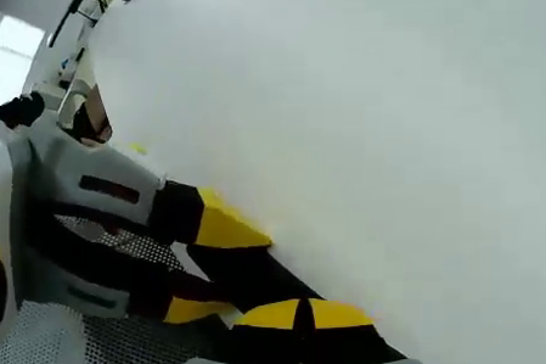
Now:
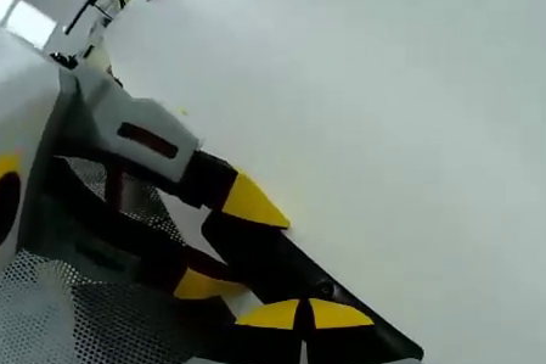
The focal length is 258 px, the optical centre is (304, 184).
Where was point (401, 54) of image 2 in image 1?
[386, 42]
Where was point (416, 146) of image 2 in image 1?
[404, 150]
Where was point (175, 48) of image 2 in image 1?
[154, 52]
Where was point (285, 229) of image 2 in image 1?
[268, 247]
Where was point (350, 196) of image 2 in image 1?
[335, 208]
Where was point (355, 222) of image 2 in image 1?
[341, 235]
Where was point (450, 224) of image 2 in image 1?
[442, 235]
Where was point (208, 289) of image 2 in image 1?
[201, 311]
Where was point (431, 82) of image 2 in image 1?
[420, 73]
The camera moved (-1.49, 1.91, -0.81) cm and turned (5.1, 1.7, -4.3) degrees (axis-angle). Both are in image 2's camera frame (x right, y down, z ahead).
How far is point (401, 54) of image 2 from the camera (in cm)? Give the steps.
Match in image 1: (386, 42)
Lens distortion: too large to triangulate
Depth by eye ≈ 15.2 cm
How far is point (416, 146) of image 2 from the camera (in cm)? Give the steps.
Match in image 1: (404, 150)
Lens distortion: too large to triangulate
Depth by eye ≈ 13.7 cm
